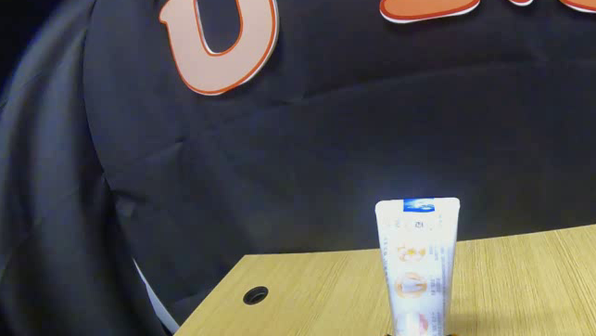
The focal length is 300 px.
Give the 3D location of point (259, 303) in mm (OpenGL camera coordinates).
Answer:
(-86, -263, -483)

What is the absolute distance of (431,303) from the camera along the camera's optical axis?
0.10 meters

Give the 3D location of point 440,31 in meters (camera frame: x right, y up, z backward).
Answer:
(0.158, 0.207, -0.314)

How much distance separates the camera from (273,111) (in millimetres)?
492

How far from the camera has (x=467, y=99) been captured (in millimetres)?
336

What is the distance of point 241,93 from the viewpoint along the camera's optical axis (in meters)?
0.51

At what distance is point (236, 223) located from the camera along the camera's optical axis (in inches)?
26.70

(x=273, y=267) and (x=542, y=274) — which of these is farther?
(x=273, y=267)

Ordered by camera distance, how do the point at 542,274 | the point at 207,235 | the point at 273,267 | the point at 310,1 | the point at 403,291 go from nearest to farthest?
1. the point at 403,291
2. the point at 542,274
3. the point at 310,1
4. the point at 273,267
5. the point at 207,235

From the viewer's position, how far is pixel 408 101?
14.91 inches

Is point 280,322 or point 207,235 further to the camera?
point 207,235

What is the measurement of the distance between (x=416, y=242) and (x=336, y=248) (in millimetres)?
483

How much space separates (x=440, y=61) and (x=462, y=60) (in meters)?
0.03

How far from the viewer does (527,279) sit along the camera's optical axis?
0.903 feet

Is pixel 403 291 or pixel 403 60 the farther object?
pixel 403 60

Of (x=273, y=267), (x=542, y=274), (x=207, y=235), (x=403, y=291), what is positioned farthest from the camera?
(x=207, y=235)

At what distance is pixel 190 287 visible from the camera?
78.2cm

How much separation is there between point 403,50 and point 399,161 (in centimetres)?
18.6

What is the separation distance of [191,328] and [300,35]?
0.59 meters

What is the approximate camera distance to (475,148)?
359mm

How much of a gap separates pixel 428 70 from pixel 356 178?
8.86 inches

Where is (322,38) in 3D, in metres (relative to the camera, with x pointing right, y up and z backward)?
(0.017, 0.211, -0.396)

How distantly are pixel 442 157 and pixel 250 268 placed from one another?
48.4cm
